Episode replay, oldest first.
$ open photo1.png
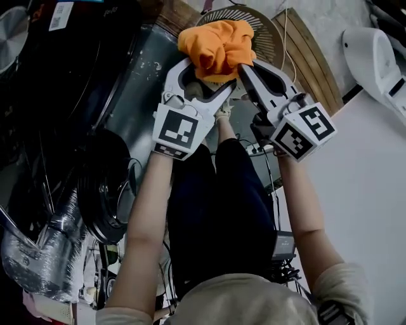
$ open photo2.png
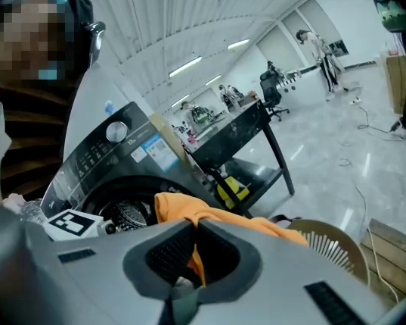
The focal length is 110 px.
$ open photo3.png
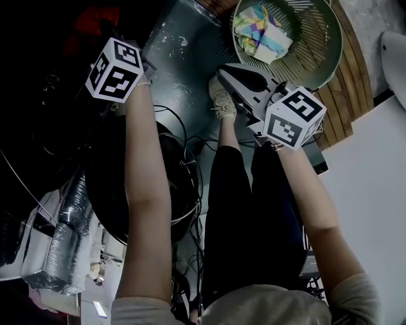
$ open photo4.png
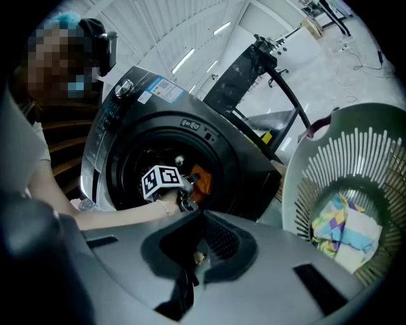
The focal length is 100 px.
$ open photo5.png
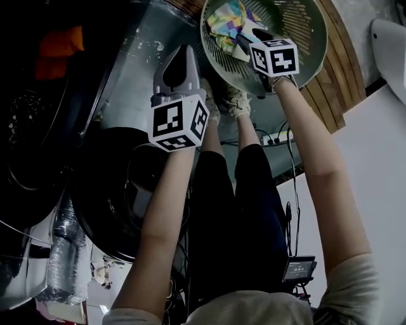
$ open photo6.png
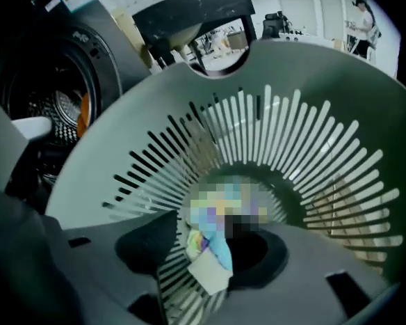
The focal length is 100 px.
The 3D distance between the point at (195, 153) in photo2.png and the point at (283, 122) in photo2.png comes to 2.4 metres.
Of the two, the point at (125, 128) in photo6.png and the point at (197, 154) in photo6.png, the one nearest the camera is the point at (125, 128) in photo6.png.
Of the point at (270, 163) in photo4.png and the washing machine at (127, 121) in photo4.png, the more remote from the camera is the point at (270, 163) in photo4.png.
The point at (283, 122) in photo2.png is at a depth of 2.0 metres.
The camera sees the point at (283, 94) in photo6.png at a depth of 0.1 metres.
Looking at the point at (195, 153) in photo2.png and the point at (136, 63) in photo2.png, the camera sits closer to the point at (195, 153) in photo2.png.
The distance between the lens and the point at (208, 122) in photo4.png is 0.3 metres.
